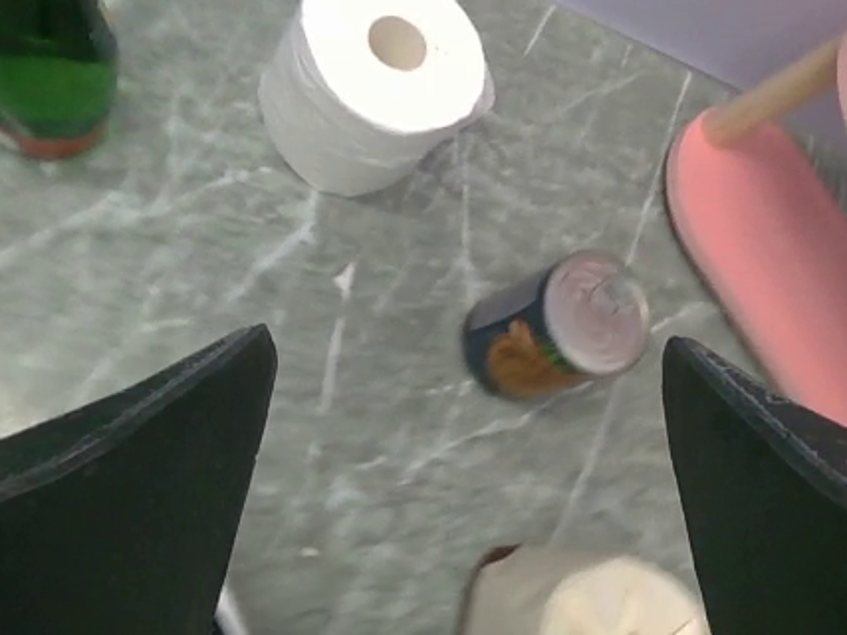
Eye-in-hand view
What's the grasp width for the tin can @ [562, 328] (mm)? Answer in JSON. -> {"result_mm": 69}
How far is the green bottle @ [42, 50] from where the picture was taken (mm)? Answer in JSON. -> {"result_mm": 339}
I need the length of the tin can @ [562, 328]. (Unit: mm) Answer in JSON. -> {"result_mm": 120}
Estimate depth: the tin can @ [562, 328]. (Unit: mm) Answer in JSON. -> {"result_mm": 432}
